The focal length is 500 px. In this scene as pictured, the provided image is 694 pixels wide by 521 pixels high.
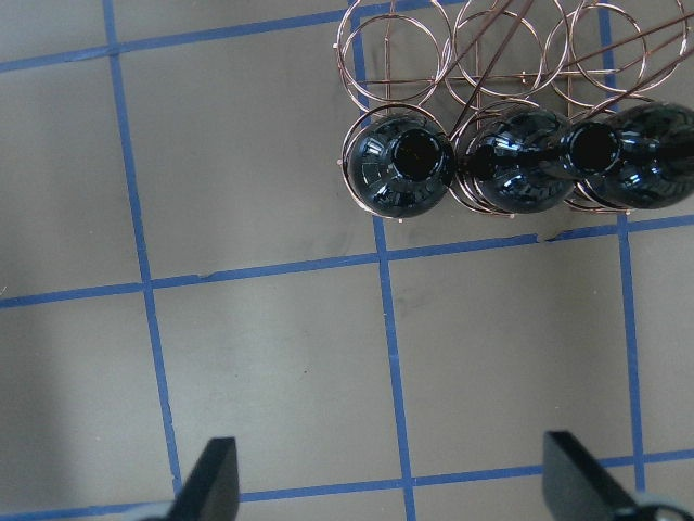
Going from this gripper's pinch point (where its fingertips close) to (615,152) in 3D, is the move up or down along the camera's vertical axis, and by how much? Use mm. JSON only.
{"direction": "up", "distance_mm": 110}

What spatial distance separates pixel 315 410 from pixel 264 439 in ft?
0.20

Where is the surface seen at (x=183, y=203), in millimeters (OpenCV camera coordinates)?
(-168, -58, 511)

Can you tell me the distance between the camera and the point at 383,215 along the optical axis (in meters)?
0.35

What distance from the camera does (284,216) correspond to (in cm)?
50.8

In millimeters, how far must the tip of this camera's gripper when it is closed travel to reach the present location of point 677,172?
273

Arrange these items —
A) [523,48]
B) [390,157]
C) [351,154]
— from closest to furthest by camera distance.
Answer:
[390,157], [351,154], [523,48]

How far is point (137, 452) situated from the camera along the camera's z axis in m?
0.54

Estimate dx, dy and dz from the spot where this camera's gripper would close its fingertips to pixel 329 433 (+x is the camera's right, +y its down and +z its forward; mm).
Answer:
(-33, 123, 366)

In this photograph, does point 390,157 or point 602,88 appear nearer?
point 390,157

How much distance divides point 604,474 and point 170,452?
20.03 inches

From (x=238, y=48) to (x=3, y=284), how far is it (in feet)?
1.14

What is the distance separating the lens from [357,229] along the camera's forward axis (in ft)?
1.66

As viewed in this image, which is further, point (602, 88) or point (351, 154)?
point (602, 88)

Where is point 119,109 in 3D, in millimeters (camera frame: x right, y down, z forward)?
(-230, -152, 506)

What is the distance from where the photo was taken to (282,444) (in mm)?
529

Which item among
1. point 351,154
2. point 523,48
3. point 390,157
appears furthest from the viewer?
point 523,48

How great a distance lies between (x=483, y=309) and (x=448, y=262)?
60 millimetres

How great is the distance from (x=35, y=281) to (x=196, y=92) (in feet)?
0.85

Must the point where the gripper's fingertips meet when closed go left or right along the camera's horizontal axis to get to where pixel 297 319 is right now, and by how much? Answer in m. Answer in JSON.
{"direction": "left", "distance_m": 0.065}

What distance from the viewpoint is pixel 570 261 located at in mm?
499

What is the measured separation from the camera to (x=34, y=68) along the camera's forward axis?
1.658 feet

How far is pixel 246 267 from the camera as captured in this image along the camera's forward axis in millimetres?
514

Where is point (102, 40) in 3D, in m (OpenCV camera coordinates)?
(-0.246, -0.219, 0.501)

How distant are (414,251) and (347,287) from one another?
0.08 meters

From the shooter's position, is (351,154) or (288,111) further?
(288,111)

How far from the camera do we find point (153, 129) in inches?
19.91
